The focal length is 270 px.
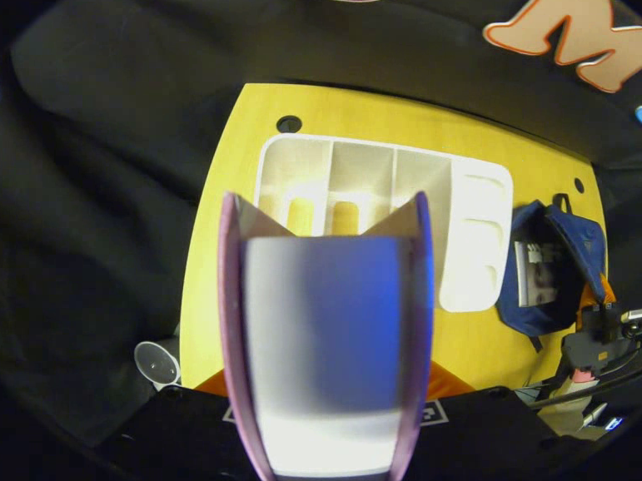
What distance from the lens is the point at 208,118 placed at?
553 mm

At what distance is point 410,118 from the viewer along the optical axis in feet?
1.75

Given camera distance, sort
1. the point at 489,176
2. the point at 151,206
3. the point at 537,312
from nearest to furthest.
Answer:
the point at 489,176 < the point at 537,312 < the point at 151,206

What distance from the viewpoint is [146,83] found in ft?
1.07

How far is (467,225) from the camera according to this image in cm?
34.4

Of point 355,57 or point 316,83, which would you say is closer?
point 355,57

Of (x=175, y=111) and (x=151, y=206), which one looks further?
(x=151, y=206)

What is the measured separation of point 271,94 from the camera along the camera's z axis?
1.726 feet

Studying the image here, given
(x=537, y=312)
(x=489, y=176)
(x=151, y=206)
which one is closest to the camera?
(x=489, y=176)

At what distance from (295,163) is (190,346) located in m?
0.42

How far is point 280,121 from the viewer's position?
51.4cm

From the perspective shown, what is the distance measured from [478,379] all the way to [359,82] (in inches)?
31.69

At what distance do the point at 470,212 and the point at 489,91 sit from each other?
0.29 m

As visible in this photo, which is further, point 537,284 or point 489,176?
point 537,284

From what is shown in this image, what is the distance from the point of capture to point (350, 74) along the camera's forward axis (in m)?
0.43

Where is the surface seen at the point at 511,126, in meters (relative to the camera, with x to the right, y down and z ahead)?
(0.476, -0.323, 0.483)

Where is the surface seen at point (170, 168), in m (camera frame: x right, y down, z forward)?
(-0.421, -0.219, 0.630)

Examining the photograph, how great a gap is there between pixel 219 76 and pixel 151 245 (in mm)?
597

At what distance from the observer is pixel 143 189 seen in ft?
1.95

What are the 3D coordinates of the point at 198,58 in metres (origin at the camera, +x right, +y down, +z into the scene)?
(-0.235, -0.373, 0.342)

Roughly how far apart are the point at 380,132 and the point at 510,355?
684mm

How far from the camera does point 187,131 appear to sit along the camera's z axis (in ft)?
1.79

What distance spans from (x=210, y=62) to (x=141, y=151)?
0.972ft
